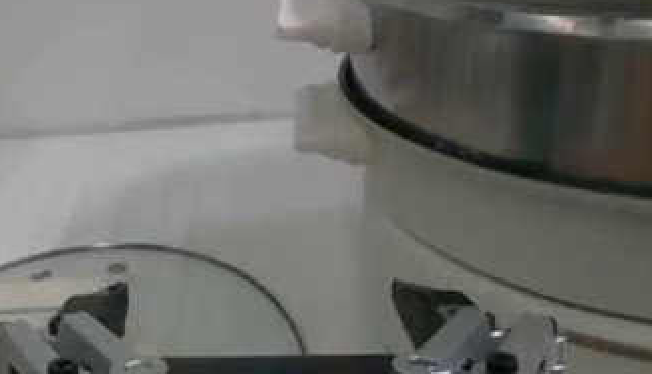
From the camera, how far is the steamer at 626,105 (metres)? Return JSON.
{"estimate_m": 0.234}
From the camera, how far is pixel 475,139 (metres)? Return JSON.
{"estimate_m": 0.270}
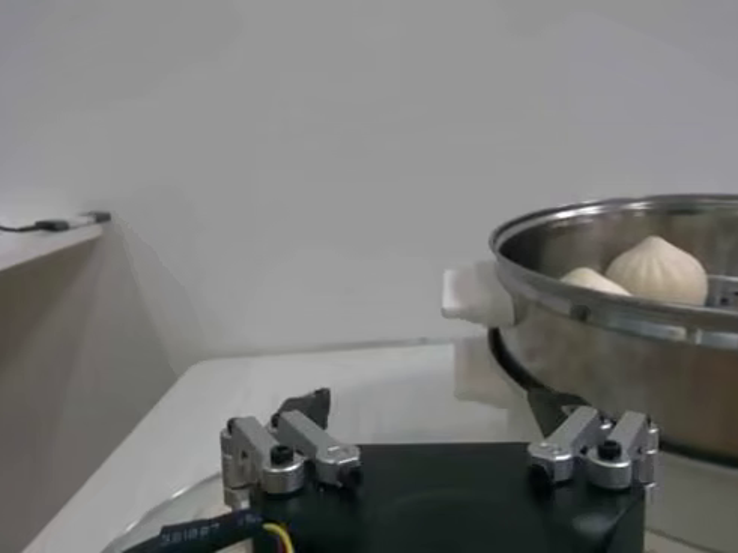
From the camera, how far is the steamer at 701,352 (metres)? Return JSON.
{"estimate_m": 0.196}
From the camera, how far is pixel 50,439 (metres)? Return JSON.
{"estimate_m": 0.796}
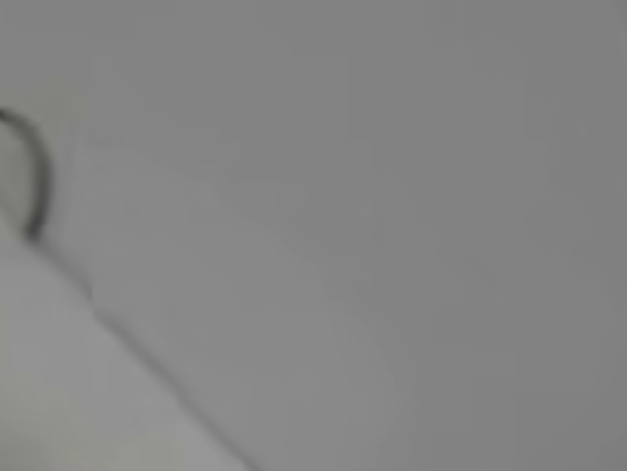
From the camera, how far is pixel 604,128 (metres)? Return JSON.
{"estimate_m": 0.378}
From the camera, how far is pixel 321,123 (metres)? Return JSON.
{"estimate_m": 0.447}
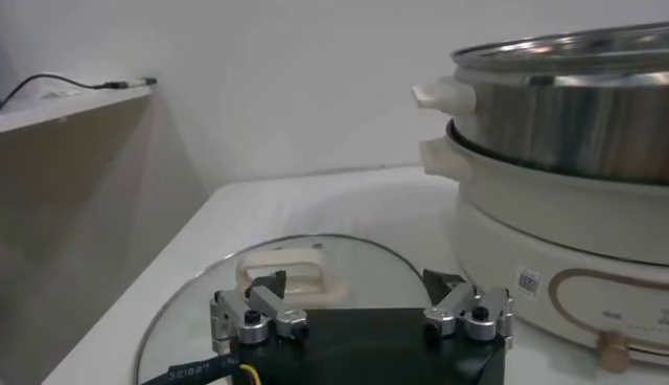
From the camera, how far is pixel 555,240 (metres)? Return JSON.
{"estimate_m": 0.247}
From the camera, how far is pixel 411,220 (metres)? Return JSON.
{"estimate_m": 0.487}
